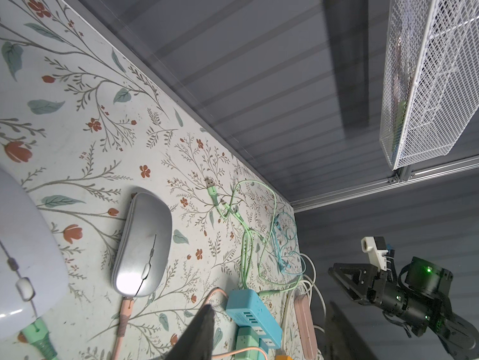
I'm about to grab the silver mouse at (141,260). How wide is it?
5.4 centimeters.
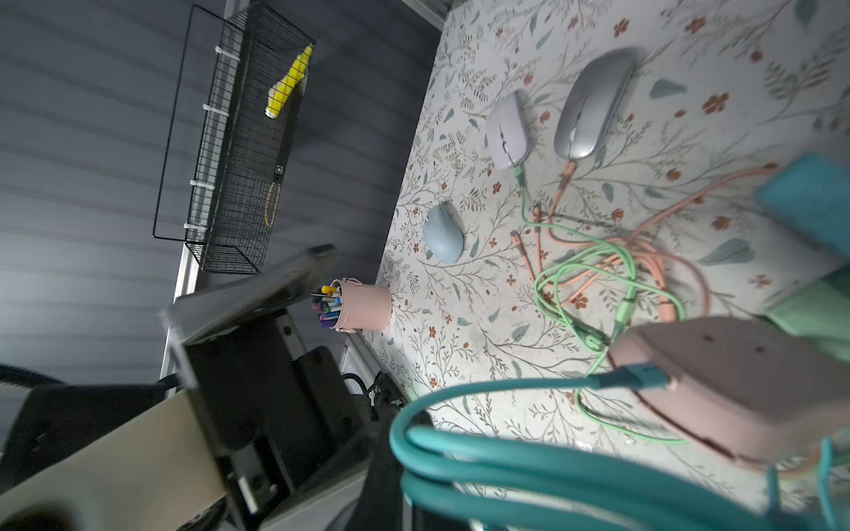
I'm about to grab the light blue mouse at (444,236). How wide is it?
5.9 centimeters.
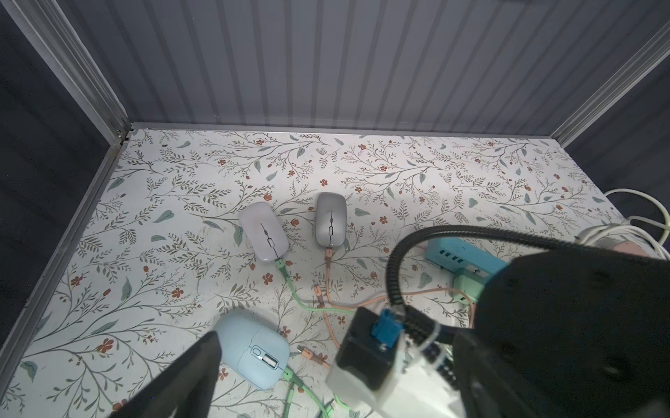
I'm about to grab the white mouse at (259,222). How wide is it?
5.4 centimeters.
